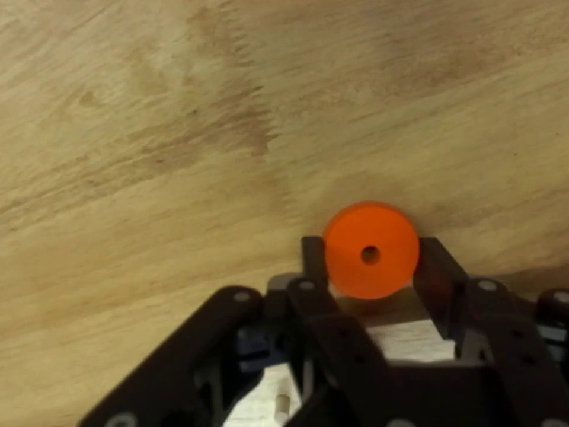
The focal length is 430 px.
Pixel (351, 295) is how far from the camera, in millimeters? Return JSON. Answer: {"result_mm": 168}
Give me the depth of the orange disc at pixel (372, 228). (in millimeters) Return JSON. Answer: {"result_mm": 163}
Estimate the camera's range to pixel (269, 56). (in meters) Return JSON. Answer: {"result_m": 0.164}
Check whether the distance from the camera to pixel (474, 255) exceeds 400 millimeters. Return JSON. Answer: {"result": false}
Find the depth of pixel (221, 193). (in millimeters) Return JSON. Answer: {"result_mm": 175}
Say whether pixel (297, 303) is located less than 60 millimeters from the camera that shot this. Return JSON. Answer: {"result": false}
